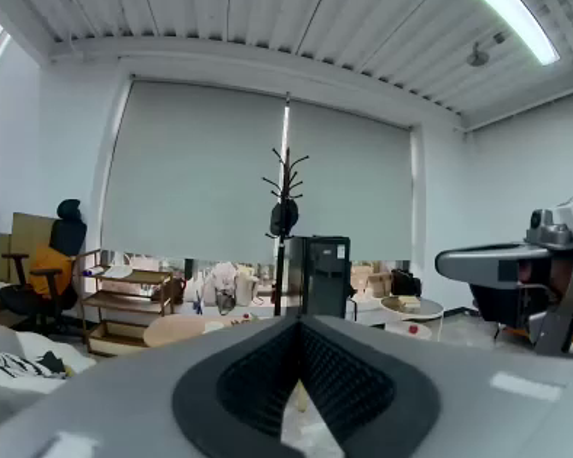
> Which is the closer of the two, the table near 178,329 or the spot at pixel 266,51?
table near 178,329
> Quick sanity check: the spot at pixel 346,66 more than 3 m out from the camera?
No
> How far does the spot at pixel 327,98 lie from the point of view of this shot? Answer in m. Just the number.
2.33
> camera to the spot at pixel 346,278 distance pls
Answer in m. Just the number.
1.78
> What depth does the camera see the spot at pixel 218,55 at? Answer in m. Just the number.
1.83
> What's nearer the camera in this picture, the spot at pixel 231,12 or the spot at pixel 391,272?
spot at pixel 231,12
